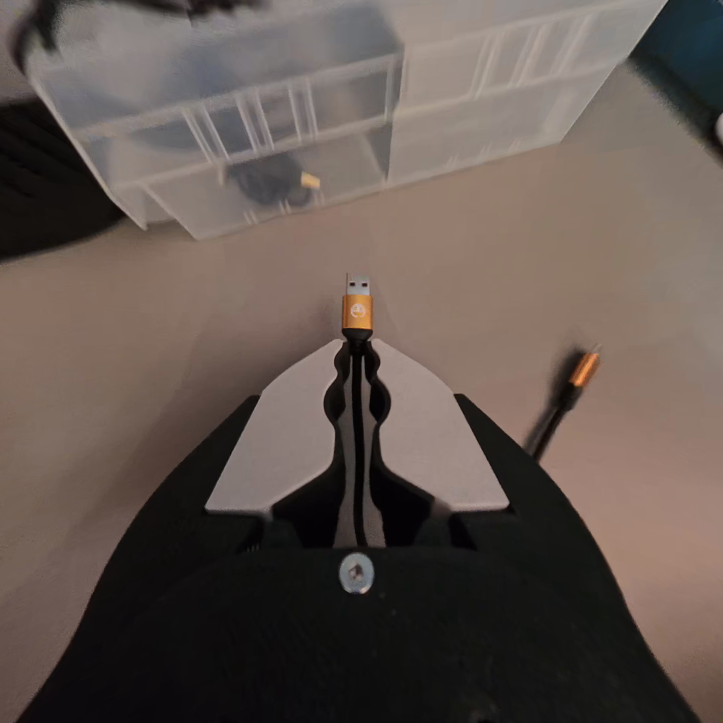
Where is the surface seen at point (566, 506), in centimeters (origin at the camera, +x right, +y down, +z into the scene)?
(4.3, 3.1, 6.4)

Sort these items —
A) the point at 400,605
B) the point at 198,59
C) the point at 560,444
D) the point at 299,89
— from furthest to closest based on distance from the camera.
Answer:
the point at 560,444 → the point at 299,89 → the point at 198,59 → the point at 400,605

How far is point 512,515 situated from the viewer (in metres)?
0.06

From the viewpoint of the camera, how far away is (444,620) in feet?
0.15

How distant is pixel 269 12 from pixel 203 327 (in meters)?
0.14

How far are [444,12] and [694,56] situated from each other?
280 mm

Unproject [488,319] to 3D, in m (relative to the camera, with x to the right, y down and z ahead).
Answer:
(0.076, -0.025, 0.181)

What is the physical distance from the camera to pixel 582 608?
0.162ft

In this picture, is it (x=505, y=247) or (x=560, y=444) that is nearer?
(x=560, y=444)

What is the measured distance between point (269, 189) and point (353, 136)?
0.186ft

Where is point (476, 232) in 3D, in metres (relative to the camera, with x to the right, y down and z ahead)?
(0.075, -0.085, 0.199)

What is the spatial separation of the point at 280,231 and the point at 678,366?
0.822 ft

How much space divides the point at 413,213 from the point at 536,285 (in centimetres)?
9.2

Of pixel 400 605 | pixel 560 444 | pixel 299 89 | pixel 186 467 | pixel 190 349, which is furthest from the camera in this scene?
pixel 190 349

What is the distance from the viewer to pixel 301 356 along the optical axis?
0.582ft

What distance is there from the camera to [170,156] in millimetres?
143

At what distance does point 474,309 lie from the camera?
7.21 inches

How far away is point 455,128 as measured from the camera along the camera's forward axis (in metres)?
0.18

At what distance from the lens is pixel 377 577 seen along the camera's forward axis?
50mm

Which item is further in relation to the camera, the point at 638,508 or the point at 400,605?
the point at 638,508

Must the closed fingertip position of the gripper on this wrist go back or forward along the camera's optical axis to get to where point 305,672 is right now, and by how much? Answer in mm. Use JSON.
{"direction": "back", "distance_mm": 105}

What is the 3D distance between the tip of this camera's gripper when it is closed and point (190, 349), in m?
0.11

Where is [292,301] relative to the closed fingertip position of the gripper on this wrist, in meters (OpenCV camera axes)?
(-0.042, -0.031, 0.043)

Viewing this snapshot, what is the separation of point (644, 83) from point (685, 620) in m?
0.35

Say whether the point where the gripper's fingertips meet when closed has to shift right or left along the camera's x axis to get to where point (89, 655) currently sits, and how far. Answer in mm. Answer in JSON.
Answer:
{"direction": "left", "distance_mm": 39}

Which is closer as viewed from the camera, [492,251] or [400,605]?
[400,605]

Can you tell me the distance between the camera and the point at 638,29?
15.3 centimetres
